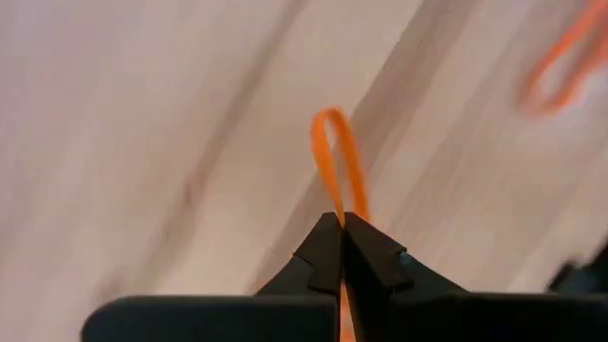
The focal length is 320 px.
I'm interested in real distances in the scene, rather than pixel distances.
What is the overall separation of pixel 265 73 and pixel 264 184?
4.7 centimetres

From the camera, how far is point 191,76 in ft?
0.411

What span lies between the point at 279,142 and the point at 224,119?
0.080 feet

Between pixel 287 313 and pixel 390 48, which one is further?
pixel 390 48

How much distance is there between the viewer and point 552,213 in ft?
0.585

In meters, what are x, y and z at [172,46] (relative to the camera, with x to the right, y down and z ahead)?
(-0.050, -0.047, 0.122)

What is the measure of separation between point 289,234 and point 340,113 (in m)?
0.060

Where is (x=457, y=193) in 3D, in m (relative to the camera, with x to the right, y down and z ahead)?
(0.078, 0.011, 0.162)

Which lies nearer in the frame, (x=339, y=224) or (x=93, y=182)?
(x=339, y=224)

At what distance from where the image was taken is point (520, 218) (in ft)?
0.573

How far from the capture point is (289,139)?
139mm

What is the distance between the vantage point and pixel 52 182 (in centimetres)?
12.5

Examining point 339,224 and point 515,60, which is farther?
point 515,60

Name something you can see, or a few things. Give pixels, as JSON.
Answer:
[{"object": "orange band", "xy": [336, 163]}]

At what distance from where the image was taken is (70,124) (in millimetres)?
121

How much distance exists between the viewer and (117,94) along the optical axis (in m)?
0.122

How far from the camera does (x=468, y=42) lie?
0.144 m

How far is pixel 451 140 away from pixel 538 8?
0.234ft
